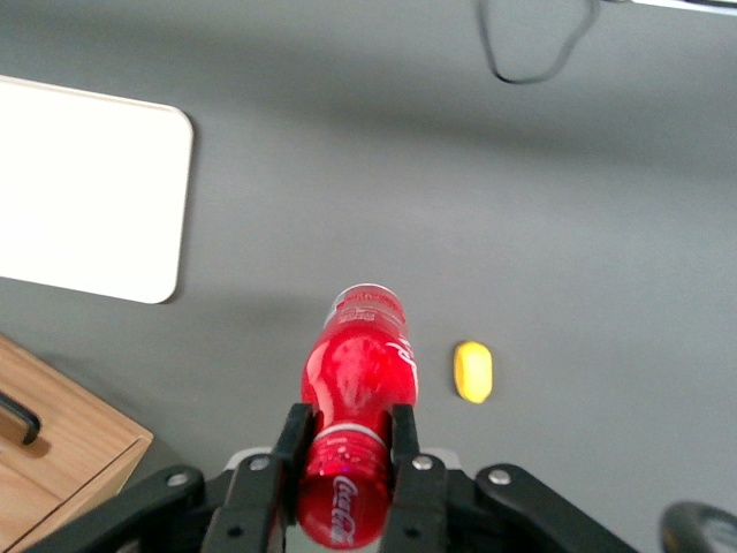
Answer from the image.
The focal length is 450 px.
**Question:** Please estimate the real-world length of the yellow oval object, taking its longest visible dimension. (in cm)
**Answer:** 8.0 cm

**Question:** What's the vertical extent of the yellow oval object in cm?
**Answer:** 4.3 cm

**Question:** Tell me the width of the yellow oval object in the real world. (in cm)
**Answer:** 4.9 cm

